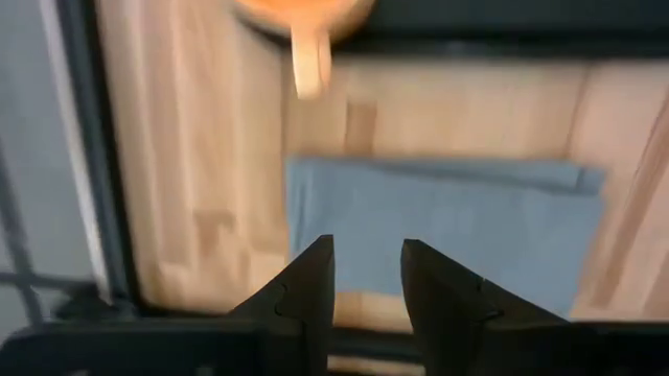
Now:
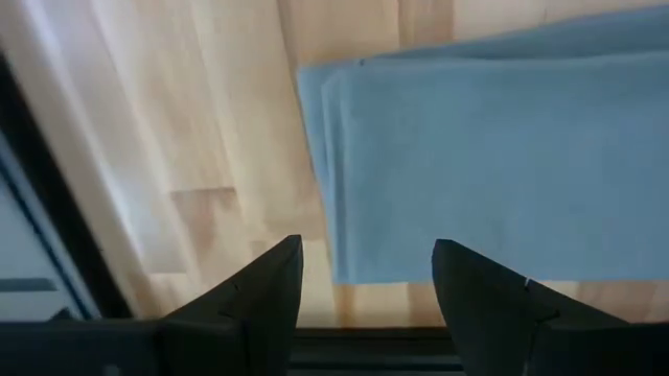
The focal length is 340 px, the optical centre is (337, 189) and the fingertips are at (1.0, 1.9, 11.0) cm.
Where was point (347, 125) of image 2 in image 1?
[311, 193]
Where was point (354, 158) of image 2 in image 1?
[311, 211]
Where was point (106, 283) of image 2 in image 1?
[131, 271]
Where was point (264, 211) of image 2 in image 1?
[250, 231]
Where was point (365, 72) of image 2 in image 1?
[324, 166]
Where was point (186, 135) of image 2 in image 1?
[212, 172]
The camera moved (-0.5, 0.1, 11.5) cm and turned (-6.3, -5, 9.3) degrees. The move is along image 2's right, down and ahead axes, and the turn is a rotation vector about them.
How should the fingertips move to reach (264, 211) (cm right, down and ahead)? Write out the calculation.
Match in image 1: (250, 231)
Lens distortion: small
With the camera's turn undone = (250, 231) rotated by (6.3, 5, -9.3) degrees = (286, 204)
Shift in x = 286 - 264 = 22 px
Pixels from centre = 286 - 337 = -51 px
Depth = (focal length * move right - pixels from centre * move ahead) / shift = (340 * (-0.5) - (-51) * 11.5) / 22 = (-170 - (-586.5)) / 22 = 416.5 / 22 = 18.9 cm
Right of the camera = (x - centre x) * depth / focal length = (264 - 337) * 18.9 / 340 = -4.1 cm
Down from the camera = (y - centre y) * depth / focal length = (211 - 189) * 18.9 / 340 = 1.2 cm
Offset = (right, down, depth) - fingertips = (-4.1, 1.2, 18.9) - (1.0, 1.9, 11.0) = (-5.1, -0.7, 7.9) cm
Between the fingers? no
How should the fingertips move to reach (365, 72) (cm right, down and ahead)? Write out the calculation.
Match in image 1: (324, 166)
Lens distortion: small
With the camera's turn undone = (324, 166) rotated by (6.3, 5, -9.3) degrees = (347, 128)
Shift in y = 128 - 72 = 56 px
Pixels from centre = 128 - 189 = -61 px
Depth = (focal length * move down - pixels from centre * move ahead) / shift = (340 * 0.1 - (-61) * 11.5) / 56 = (34 - (-701.5)) / 56 = 735.5 / 56 = 13.1 cm
Right of the camera = (x - centre x) * depth / focal length = (365 - 337) * 13.1 / 340 = 1.1 cm
Down from the camera = (y - centre y) * depth / focal length = (72 - 189) * 13.1 / 340 = -4.5 cm
Offset = (right, down, depth) - fingertips = (1.1, -4.5, 13.1) - (1.0, 1.9, 11.0) = (0.1, -6.4, 2.1) cm
Between the fingers? no
